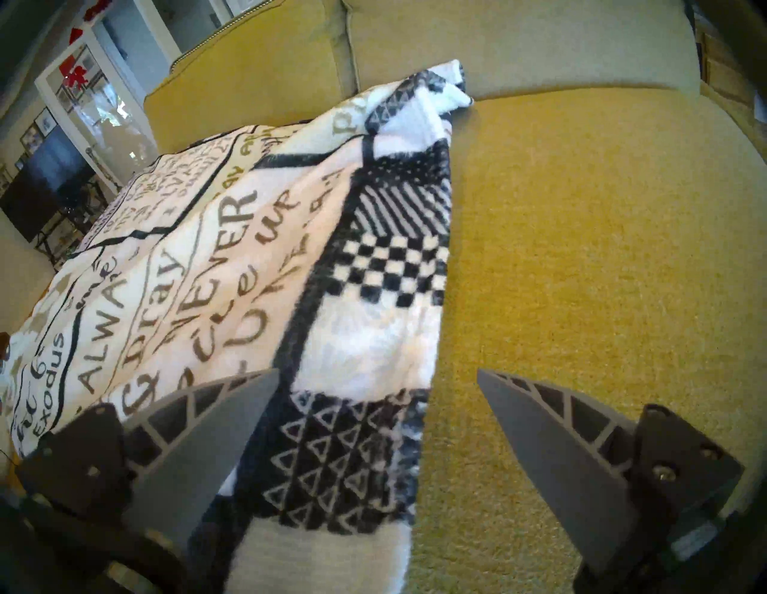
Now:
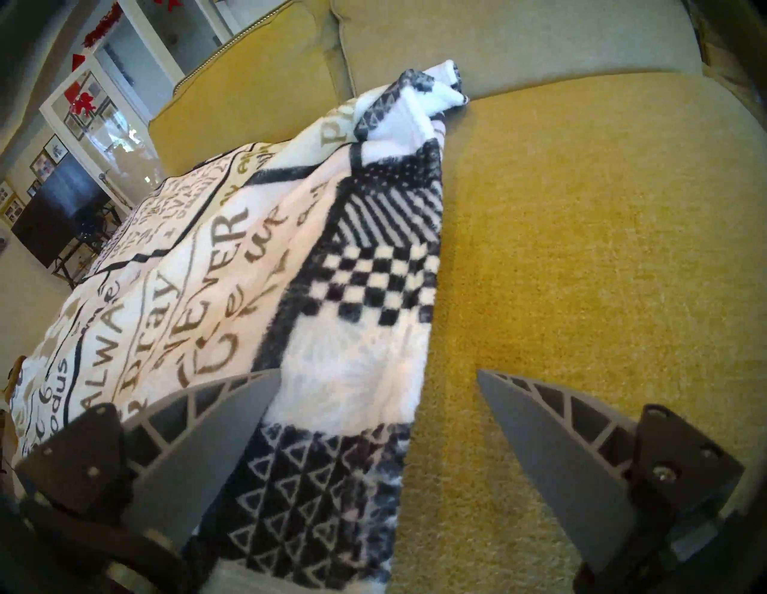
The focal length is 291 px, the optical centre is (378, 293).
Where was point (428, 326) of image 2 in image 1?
[440, 308]
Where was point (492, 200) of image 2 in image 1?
[495, 200]
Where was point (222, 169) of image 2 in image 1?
[223, 150]
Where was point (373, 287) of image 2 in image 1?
[390, 273]
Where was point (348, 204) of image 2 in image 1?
[363, 194]
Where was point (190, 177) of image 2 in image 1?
[187, 155]
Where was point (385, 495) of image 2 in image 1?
[409, 448]
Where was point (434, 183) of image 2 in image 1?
[444, 181]
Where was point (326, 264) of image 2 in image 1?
[346, 249]
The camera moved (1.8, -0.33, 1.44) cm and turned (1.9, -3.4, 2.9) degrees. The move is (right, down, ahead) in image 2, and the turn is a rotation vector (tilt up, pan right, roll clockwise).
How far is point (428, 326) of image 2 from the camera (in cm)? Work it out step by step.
Same point in image 1: (440, 308)
Lens distortion: small
Corrected for the turn = (440, 308) rotated by (-1.9, 3.4, -2.9) degrees = (459, 314)
Parallax in x = 459 - 428 = 31 px
Pixels from centre = 459 - 378 = 81 px
Depth = (focal length * move right - pixels from centre * move ahead) / parallax = (291 * 1.8 - 81 * 1.44) / 31 = (523.8 - 116.64) / 31 = 407.16 / 31 = 13.1 cm
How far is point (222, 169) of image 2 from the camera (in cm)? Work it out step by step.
Same point in image 1: (223, 150)
Lens distortion: too large to triangulate
Depth by eye ≈ 41.9 cm
